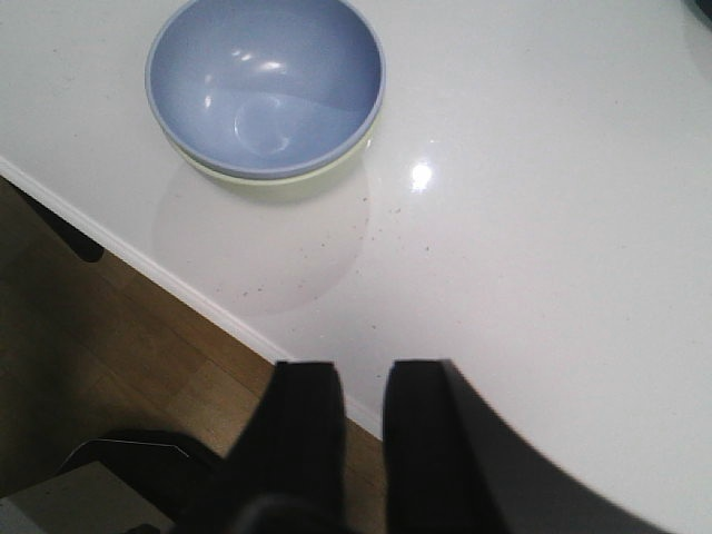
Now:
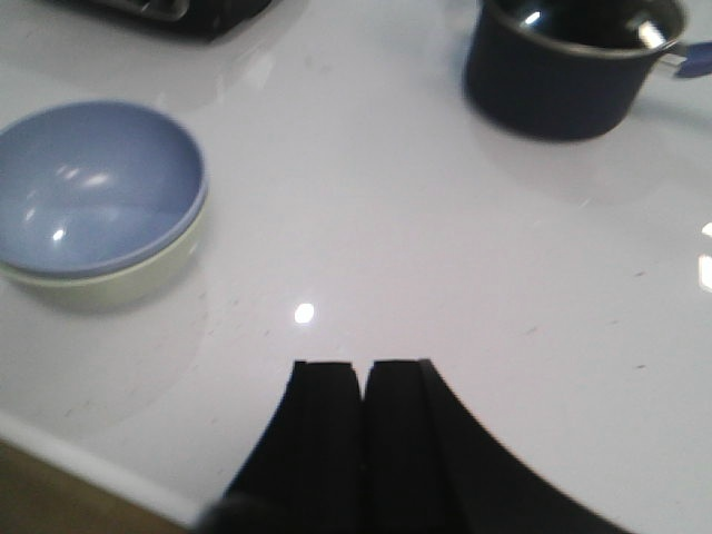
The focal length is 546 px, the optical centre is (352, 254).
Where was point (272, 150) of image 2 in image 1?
[445, 35]
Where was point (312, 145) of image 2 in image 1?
[490, 31]
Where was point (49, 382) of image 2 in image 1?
[226, 266]
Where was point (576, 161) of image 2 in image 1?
out of view
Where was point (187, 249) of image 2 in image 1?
[358, 155]
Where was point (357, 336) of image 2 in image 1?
[520, 264]
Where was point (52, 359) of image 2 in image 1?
[228, 245]
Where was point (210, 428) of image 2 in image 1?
[368, 335]
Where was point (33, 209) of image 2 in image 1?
[211, 94]
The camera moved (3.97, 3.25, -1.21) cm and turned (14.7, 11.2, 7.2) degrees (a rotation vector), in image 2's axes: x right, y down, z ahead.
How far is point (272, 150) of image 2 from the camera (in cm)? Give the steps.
Match in image 1: (445, 35)
Lens distortion: small
With the camera's turn undone = (445, 35) rotated by (-14.7, -11.2, -7.2) degrees = (317, 184)
Parallax in x = 317 - 272 = 45 px
Pixels from centre = 317 - 352 = -35 px
Depth = (focal length * move right - pixels from centre * move ahead) / parallax = (546 * 3.97 - (-35) * (-1.21)) / 45 = (2167.62 - 42.35) / 45 = 2125.27 / 45 = 47.2 cm
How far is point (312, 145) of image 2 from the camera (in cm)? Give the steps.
Match in image 1: (490, 31)
Lens distortion: small
With the camera's turn undone = (490, 31) rotated by (-14.7, -11.2, -7.2) degrees = (357, 178)
Parallax in x = 357 - 312 = 45 px
Pixels from centre = 357 - 352 = 5 px
Depth = (focal length * move right - pixels from centre * move ahead) / parallax = (546 * 3.97 - 5 * (-1.21)) / 45 = (2167.62 - (-6.05)) / 45 = 2173.67 / 45 = 48.3 cm
